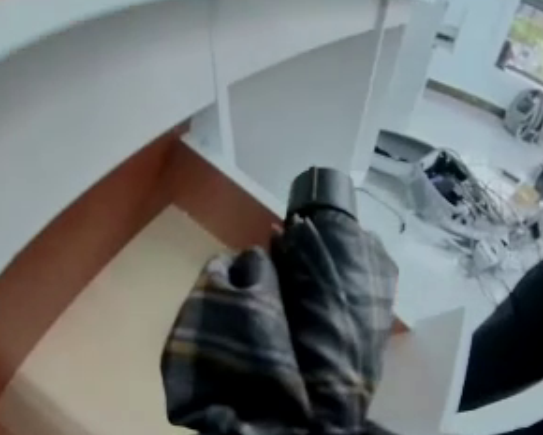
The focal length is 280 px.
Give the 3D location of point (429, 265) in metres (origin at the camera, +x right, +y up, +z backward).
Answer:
(0.594, -0.159, -0.962)

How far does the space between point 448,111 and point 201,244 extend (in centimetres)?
214.5

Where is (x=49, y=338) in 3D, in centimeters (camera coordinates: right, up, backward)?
(-20.2, -9.6, -20.2)

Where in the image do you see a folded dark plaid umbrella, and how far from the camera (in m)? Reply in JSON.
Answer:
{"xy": [308, 317], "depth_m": 0.085}

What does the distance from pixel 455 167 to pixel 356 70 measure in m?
0.81

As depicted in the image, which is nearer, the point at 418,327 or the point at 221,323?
the point at 221,323

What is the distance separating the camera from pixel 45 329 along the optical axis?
0.662 feet

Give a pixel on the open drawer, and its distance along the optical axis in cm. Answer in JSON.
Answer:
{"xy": [103, 362], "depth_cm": 20.9}

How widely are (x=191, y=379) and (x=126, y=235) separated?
0.22 meters

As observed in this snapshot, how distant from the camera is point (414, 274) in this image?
93.6 centimetres

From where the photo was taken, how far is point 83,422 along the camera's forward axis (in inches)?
6.77

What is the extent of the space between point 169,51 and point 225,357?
0.507ft

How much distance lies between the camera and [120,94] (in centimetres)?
13.2

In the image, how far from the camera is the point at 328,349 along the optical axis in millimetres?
79

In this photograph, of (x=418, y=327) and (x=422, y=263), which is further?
(x=422, y=263)

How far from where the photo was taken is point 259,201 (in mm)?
242

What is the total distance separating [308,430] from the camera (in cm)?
6.9

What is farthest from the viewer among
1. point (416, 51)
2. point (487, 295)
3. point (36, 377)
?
point (416, 51)

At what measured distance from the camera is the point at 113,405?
190mm
